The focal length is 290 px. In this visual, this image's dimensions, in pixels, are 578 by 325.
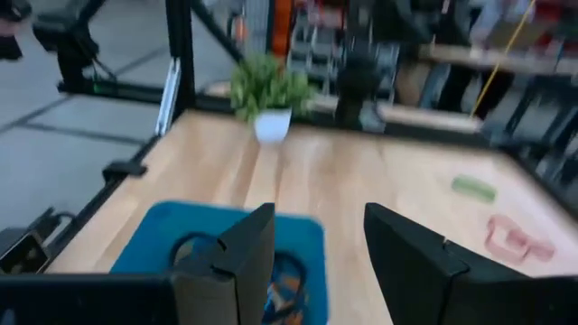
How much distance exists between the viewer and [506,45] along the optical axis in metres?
2.075

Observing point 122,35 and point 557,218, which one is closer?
point 557,218

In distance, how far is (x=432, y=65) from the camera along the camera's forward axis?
2317mm

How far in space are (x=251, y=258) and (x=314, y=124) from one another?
0.582 m

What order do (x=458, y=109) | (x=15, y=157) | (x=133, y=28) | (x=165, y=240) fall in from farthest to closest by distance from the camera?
(x=133, y=28) > (x=458, y=109) > (x=15, y=157) > (x=165, y=240)

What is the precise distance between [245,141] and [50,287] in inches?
20.90

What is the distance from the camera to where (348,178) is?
50.1cm

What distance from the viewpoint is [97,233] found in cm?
34.8

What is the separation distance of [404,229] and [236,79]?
1.545ft

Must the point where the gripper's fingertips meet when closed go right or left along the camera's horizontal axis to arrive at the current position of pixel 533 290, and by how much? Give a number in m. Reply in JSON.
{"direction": "right", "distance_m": 0.023}

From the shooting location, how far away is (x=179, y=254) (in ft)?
1.063

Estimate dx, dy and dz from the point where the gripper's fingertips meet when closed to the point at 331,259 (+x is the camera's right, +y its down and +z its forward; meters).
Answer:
(0.040, 0.098, 0.248)

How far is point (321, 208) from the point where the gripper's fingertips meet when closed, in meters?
0.327

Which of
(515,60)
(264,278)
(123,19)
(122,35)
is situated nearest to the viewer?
(264,278)

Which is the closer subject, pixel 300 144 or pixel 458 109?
pixel 300 144

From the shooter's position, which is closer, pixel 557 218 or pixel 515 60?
pixel 557 218

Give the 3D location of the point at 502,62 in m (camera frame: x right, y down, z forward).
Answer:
(1.388, -0.665, 1.901)

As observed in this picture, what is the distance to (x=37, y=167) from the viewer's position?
1.565 metres

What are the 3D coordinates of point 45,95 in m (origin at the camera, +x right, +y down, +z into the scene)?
(-1.881, -0.531, 2.233)

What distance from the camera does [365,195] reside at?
1.539 ft

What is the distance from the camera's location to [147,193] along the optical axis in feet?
1.355

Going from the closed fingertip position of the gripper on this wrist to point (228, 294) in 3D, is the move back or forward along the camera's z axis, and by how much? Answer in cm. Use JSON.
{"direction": "back", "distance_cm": 5.5}

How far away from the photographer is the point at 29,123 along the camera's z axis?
6.240ft

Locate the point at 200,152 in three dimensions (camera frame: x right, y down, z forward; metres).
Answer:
(-0.158, -0.021, 0.514)

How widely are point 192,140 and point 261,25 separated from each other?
84.20 inches

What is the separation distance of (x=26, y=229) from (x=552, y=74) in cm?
207.0

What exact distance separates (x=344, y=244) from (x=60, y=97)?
2.708 m
